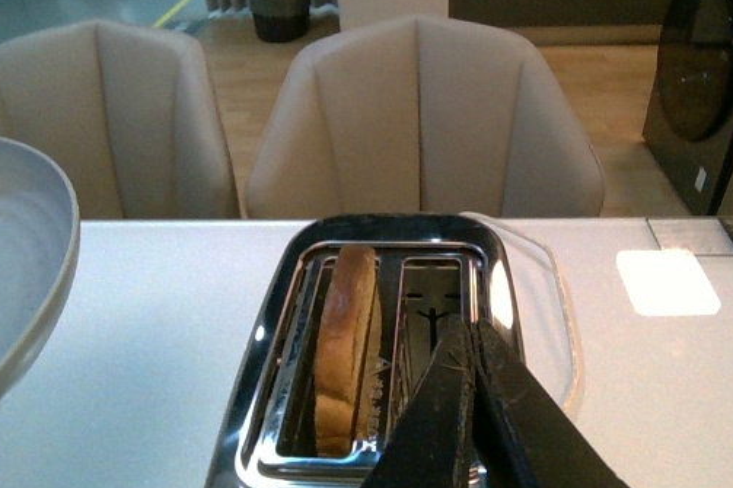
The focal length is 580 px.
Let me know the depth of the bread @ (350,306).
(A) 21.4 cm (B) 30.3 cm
B
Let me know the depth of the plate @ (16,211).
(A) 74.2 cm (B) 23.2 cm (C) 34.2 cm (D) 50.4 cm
B
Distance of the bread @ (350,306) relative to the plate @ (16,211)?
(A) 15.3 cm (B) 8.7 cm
A
